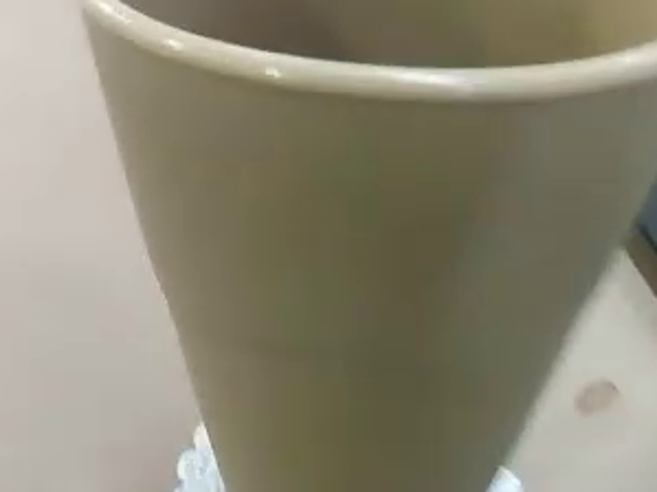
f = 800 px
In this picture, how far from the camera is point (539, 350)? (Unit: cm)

11.6

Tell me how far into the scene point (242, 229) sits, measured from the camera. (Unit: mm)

94

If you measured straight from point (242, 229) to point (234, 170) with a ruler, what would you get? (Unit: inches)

0.4

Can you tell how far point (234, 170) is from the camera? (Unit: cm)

8.7

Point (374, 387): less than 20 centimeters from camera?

Yes

